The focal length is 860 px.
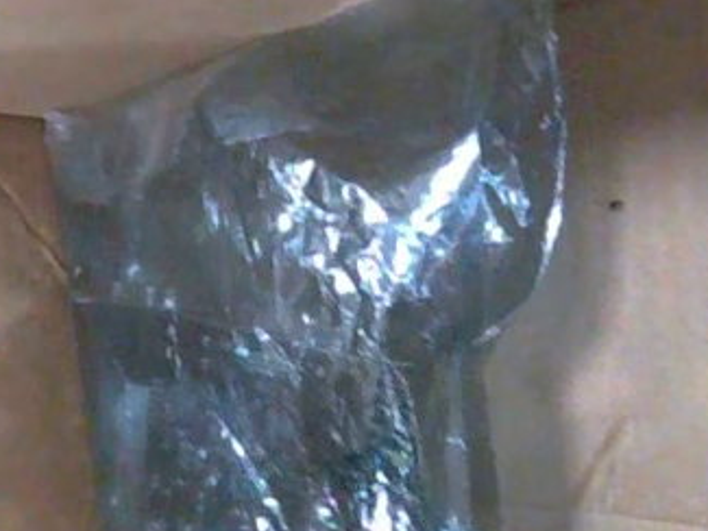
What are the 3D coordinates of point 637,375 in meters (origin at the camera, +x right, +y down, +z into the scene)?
(0.059, 0.023, 0.193)

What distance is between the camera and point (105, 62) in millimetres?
207

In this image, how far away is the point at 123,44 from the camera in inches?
7.77

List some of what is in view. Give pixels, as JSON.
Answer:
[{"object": "bagged card", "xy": [316, 440]}]

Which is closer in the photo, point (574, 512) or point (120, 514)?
point (574, 512)

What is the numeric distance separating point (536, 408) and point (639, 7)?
0.091 m

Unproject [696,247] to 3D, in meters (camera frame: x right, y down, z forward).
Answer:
(0.068, -0.004, 0.186)

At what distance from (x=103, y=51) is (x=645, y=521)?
0.527 ft

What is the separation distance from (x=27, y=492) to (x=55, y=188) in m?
0.093

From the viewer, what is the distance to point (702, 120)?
18.5 cm

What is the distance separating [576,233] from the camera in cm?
20.1

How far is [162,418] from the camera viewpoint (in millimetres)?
239

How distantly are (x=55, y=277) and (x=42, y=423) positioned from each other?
1.77 inches

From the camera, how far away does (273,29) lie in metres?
0.198

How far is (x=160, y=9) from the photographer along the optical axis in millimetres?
178

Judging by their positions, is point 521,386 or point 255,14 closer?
point 255,14

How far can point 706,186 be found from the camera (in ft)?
0.607
